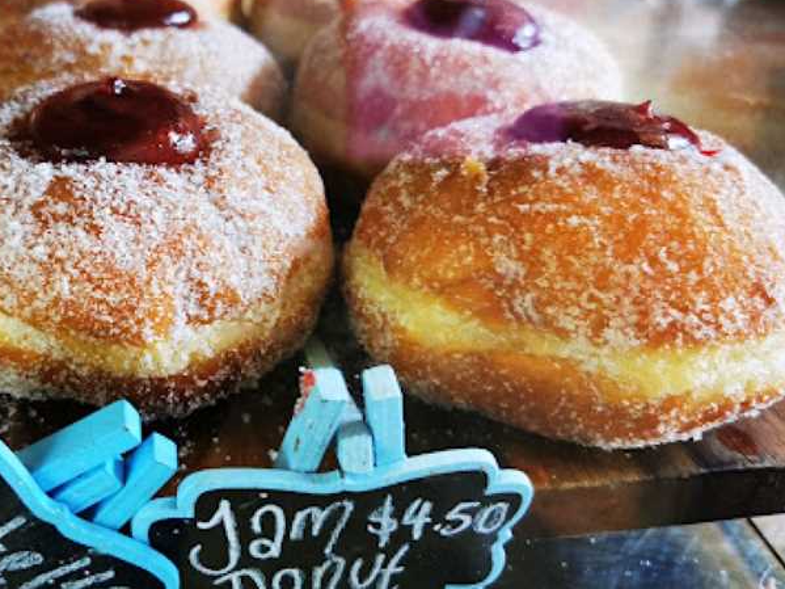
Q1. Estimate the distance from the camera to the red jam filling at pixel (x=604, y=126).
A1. around 12 inches

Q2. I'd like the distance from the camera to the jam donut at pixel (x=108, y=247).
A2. around 12 inches

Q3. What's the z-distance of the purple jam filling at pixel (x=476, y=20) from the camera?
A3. around 15 inches

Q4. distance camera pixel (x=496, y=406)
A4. around 12 inches

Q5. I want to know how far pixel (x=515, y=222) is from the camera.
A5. around 12 inches

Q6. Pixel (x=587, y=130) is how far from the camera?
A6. around 12 inches

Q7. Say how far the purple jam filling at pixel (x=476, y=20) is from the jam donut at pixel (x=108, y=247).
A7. around 5 inches

